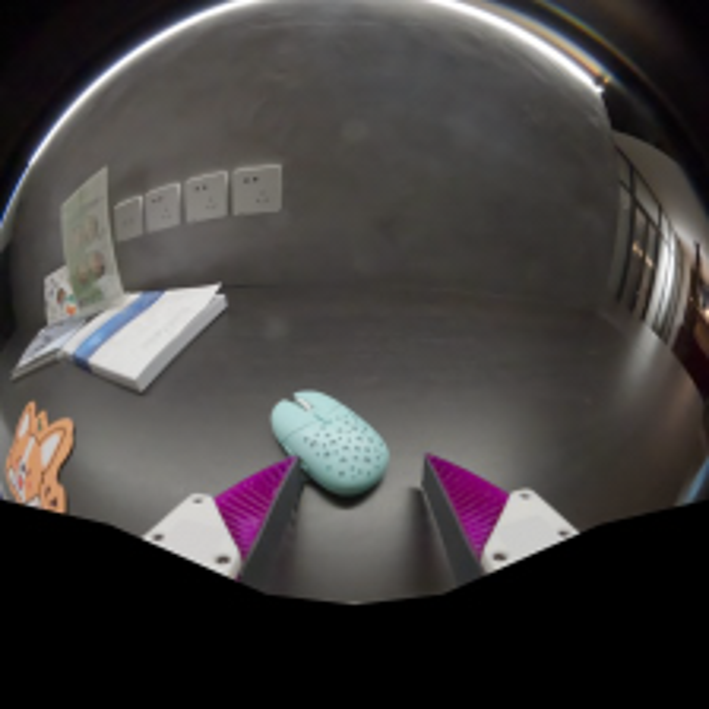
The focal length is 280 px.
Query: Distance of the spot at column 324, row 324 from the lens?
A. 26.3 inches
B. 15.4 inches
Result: B
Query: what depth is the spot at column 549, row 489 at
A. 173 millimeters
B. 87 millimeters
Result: A
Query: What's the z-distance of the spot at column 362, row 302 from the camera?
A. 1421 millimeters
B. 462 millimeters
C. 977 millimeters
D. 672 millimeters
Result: B
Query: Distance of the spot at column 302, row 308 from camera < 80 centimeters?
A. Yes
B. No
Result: A
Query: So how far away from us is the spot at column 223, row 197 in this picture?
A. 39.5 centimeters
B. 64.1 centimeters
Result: A
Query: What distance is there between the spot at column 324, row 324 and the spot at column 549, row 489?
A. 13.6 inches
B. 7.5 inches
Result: A
